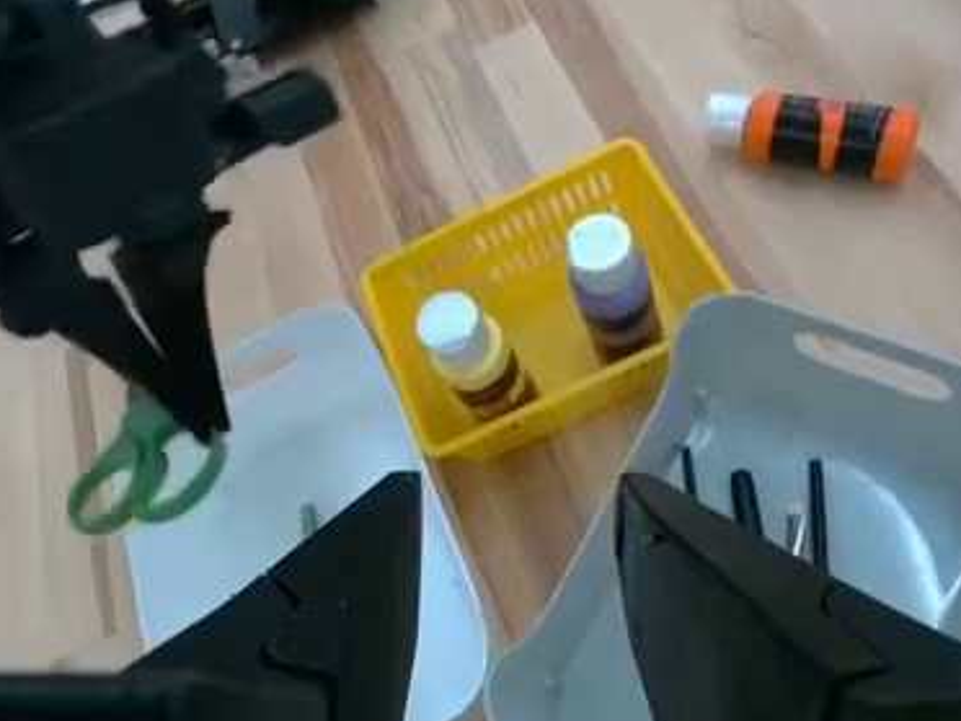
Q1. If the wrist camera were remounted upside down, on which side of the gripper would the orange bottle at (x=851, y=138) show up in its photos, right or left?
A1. left

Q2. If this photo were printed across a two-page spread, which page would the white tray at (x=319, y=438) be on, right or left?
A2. left

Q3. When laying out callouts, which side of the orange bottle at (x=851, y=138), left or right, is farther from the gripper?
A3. right

